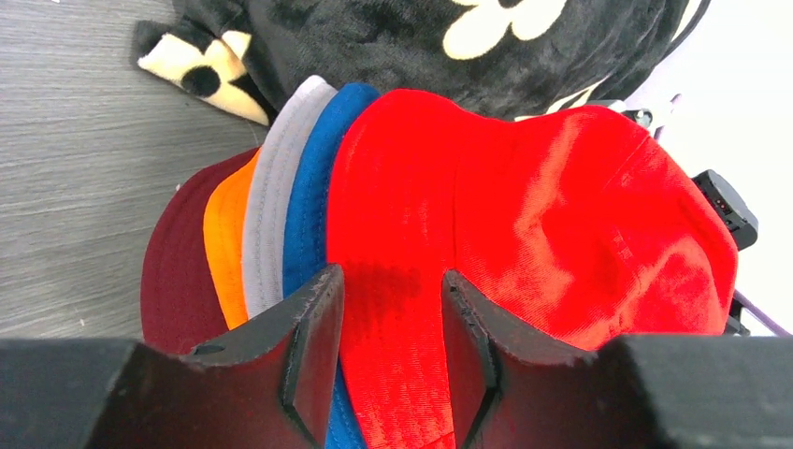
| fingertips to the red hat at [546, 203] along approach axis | 1.4 in |
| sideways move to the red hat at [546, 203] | right: 2.6 in |
